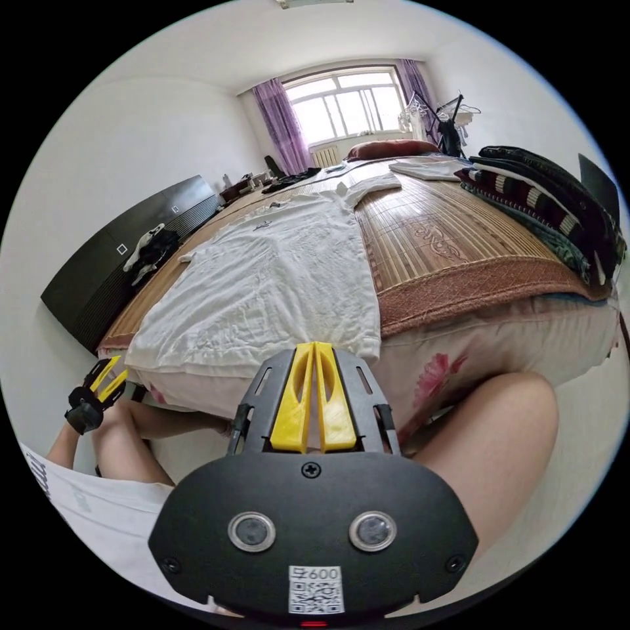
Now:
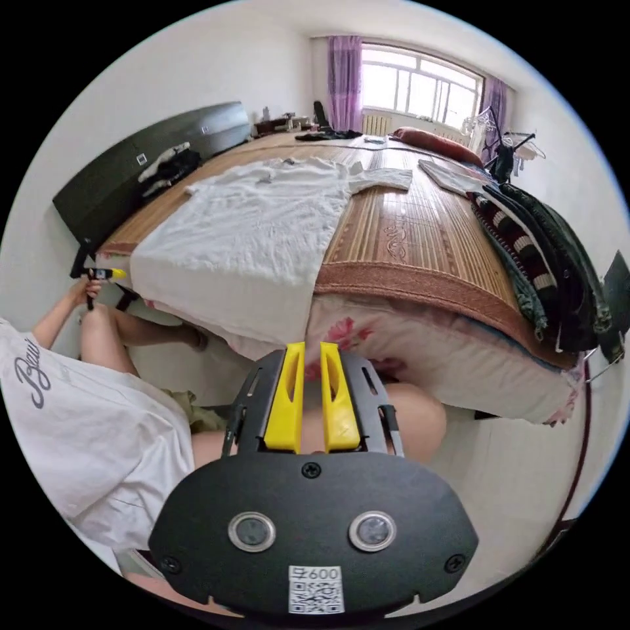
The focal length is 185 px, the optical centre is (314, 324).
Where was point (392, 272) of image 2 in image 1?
[463, 276]
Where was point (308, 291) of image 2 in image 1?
[373, 339]
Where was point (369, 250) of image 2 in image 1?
[416, 261]
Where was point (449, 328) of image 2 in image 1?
[534, 314]
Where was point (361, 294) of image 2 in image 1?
[447, 317]
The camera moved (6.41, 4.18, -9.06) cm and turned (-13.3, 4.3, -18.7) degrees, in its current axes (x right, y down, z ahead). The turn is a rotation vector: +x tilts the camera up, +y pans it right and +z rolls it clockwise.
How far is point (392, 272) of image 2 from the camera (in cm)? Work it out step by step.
In image 1: (463, 276)
Lens distortion: too large to triangulate
Depth by eye: about 27.8 cm
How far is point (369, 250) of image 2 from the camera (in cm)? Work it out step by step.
In image 1: (416, 261)
Lens distortion: too large to triangulate
Depth by eye: about 32.5 cm
